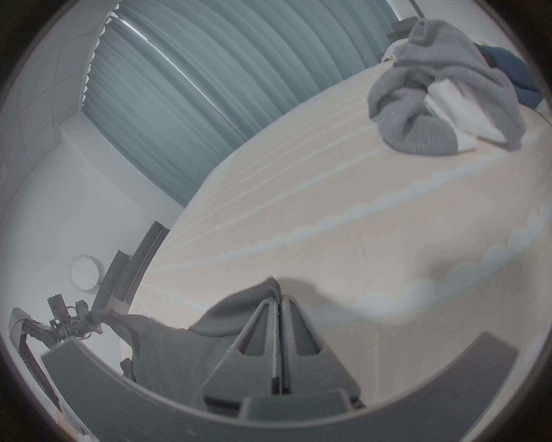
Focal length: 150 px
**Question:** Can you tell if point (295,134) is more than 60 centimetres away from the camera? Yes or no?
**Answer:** no

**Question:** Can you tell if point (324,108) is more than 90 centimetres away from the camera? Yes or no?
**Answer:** no

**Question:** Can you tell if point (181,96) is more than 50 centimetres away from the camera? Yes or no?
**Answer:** yes

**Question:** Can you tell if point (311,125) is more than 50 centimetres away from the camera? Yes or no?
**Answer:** no

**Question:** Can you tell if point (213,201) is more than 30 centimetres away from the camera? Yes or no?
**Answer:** yes

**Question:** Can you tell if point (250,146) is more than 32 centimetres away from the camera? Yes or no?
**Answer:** yes

